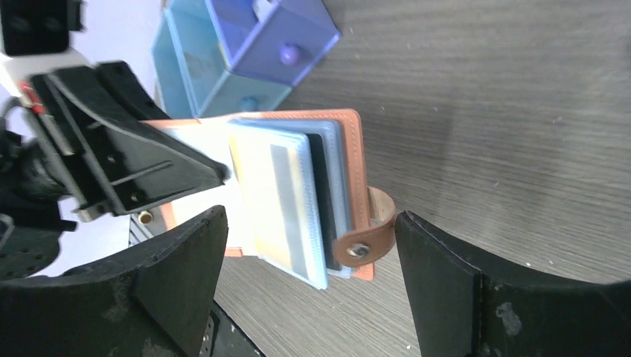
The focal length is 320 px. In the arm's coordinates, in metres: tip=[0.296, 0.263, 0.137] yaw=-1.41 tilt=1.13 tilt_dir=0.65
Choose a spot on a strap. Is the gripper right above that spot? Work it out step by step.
Strap: at (364, 245)
Spot straight below the gripper: (331, 214)
Offset right in the picture ≈ 0.021 m
Offset up in the picture ≈ -0.013 m
Picture right, in the arm's axes = (cos(yaw), sin(yaw)) = (cos(-1.41), sin(-1.41)) = (0.160, -0.987)
Picture up, in the arm's axes = (-sin(yaw), cos(yaw)) = (0.987, 0.160)
Move = offset right × picture right + offset up × picture up = 0.021 × (0.160, -0.987) + (-0.013) × (0.987, 0.160) = (-0.009, -0.023) m
Target = tip + move = (0.296, 0.263) + (-0.009, -0.023) = (0.287, 0.240) m
Length of the move = √((-0.009)² + (-0.023)²) = 0.025 m
Lined up (within 0.02 m)? 0.025 ≥ 0.02, so no
